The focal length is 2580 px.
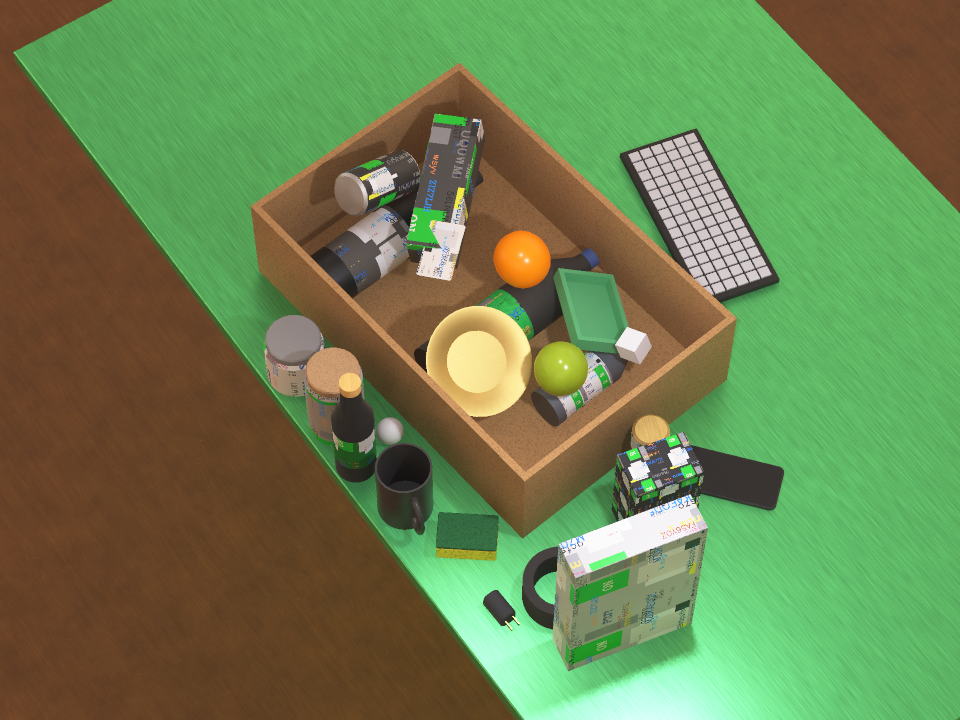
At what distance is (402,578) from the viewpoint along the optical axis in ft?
15.152

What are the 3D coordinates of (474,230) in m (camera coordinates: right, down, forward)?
(-0.008, -0.197, 3.918)

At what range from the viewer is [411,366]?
3598mm

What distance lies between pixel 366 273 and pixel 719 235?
543 mm

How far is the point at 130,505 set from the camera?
4.693 m

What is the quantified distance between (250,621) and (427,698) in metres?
0.348

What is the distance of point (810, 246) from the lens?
12.823 feet

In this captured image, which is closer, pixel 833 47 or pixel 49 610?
pixel 49 610

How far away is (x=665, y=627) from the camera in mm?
3554

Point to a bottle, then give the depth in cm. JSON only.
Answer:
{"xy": [353, 432], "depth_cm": 357.4}

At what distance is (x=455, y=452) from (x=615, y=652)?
1.201 ft

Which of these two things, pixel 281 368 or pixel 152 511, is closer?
pixel 281 368

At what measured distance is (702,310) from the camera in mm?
3689

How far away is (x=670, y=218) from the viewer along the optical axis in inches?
154.08

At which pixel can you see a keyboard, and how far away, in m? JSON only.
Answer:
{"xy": [699, 215], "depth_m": 3.920}

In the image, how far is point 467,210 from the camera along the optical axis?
381.2 centimetres

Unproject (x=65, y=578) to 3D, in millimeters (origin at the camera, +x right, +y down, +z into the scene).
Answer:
(-742, 391, 4616)

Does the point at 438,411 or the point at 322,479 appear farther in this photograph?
the point at 322,479

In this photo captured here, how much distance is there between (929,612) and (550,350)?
25.30 inches
